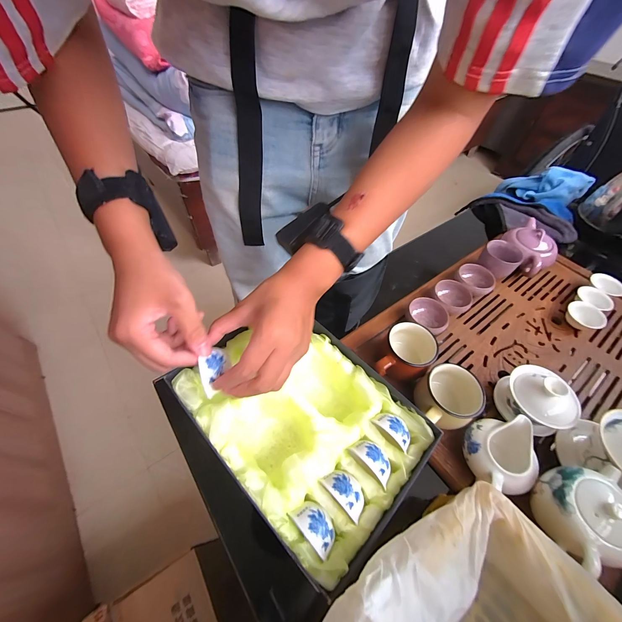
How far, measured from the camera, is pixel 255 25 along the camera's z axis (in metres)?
0.27

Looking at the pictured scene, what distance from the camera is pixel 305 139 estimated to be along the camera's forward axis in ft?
1.20

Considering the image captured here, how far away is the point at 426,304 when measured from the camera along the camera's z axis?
47.1 centimetres

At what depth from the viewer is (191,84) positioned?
35.7cm

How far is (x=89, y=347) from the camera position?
1.26m

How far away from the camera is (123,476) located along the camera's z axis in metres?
0.80

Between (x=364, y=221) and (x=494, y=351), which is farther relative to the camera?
(x=494, y=351)

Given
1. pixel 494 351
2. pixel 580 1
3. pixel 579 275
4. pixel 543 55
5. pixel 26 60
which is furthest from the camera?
pixel 579 275

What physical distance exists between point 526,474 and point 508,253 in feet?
1.28

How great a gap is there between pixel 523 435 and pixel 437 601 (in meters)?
0.21

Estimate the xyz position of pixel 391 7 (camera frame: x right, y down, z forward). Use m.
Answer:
(0.080, -0.301, 0.275)

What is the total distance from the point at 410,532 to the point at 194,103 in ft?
1.73

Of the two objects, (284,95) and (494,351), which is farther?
(494,351)

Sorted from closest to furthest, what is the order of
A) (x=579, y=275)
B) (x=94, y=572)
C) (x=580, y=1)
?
(x=580, y=1) → (x=579, y=275) → (x=94, y=572)

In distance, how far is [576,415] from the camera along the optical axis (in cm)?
33.6

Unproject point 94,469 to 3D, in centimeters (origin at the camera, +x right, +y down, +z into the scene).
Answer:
(-63.4, 46.4, 81.3)

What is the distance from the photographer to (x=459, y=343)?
0.46 meters

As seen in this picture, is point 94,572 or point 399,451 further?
point 94,572

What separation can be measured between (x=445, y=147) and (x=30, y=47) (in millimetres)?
341

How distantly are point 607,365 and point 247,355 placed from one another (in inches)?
22.37

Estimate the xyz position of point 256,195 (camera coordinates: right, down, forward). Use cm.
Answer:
(-7.6, -16.1, 38.6)

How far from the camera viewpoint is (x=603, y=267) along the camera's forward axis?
64.6 cm

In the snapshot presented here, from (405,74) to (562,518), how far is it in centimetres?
49.7
